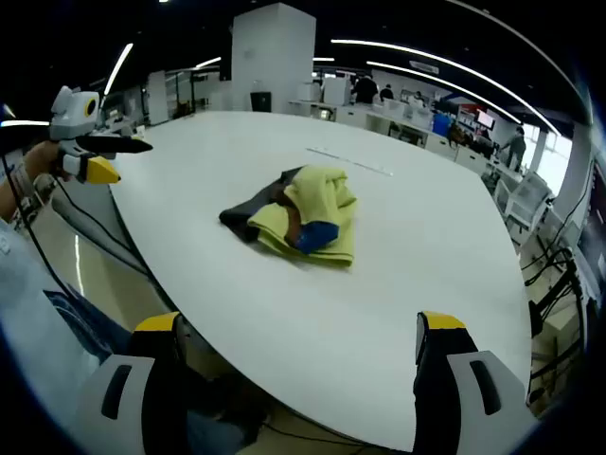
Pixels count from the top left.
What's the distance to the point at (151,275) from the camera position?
About 0.237 meters.

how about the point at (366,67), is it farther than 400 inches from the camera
no

